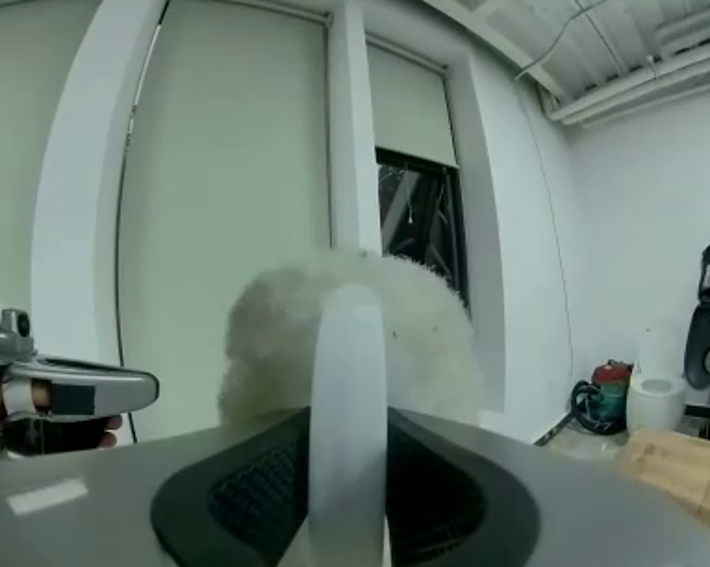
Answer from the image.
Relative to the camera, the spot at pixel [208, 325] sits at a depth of 91.4 cm.
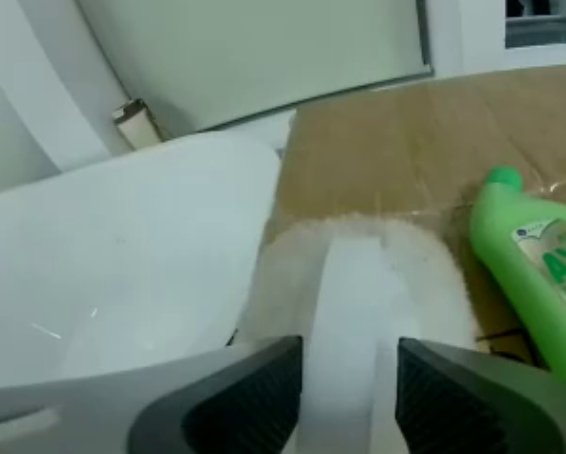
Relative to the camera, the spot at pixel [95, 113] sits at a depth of 65.5 cm.
